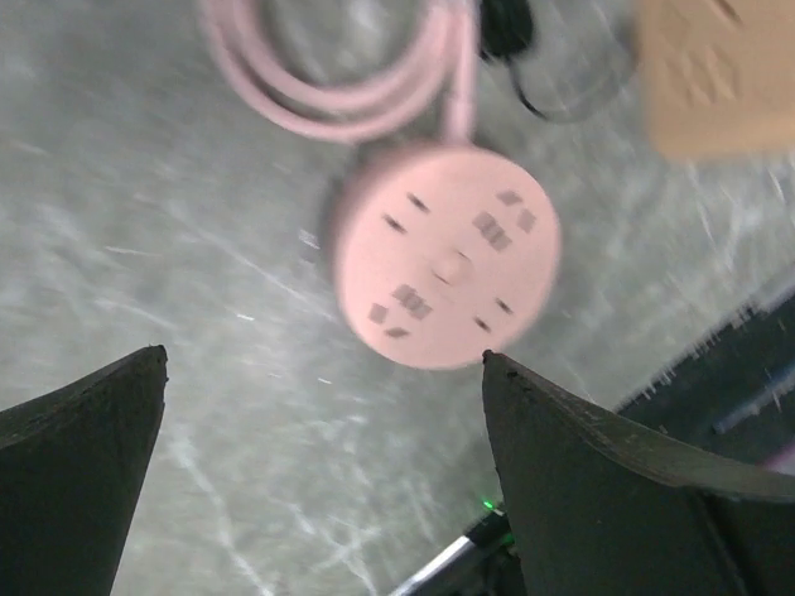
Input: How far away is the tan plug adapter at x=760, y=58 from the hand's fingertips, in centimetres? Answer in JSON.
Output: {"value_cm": 12.4}
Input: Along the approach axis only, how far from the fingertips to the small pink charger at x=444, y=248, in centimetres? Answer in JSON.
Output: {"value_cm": 8.2}
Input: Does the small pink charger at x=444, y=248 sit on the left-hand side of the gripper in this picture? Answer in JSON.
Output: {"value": false}
